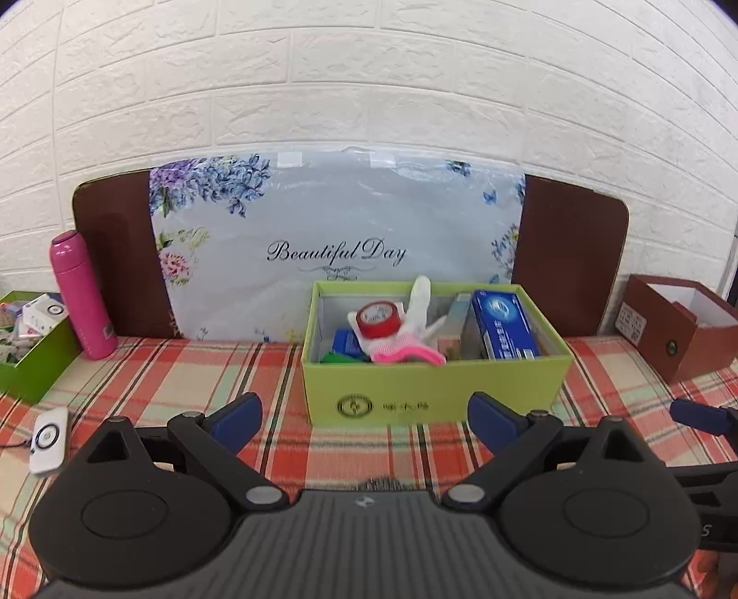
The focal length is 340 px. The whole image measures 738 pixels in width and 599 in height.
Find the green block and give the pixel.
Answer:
(339, 357)

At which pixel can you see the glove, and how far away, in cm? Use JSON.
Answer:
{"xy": [406, 341], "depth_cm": 32.5}

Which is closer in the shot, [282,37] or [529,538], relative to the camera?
[529,538]

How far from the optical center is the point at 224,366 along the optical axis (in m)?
0.422

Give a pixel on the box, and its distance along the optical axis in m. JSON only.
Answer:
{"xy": [434, 392], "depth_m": 0.323}

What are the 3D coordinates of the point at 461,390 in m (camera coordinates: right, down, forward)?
(0.096, 0.078, 0.324)

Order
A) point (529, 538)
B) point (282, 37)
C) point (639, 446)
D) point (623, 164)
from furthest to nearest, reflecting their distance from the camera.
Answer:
point (623, 164)
point (282, 37)
point (639, 446)
point (529, 538)

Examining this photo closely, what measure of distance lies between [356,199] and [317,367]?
0.207 meters

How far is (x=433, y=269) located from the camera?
439 mm

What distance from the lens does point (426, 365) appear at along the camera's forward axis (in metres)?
0.302

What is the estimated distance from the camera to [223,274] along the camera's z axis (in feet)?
1.403

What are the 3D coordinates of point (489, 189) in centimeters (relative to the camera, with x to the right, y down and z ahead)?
(15.7, -15.4, 39.1)

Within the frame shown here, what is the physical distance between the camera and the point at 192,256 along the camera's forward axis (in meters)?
0.410

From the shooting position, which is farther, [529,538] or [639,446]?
[639,446]

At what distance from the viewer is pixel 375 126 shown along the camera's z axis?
37.1 cm

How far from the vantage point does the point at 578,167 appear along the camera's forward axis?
39.6cm

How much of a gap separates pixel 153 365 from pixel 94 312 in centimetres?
13.0

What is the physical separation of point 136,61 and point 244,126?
206 mm

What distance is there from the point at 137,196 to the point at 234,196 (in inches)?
5.80

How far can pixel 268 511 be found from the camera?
56 mm
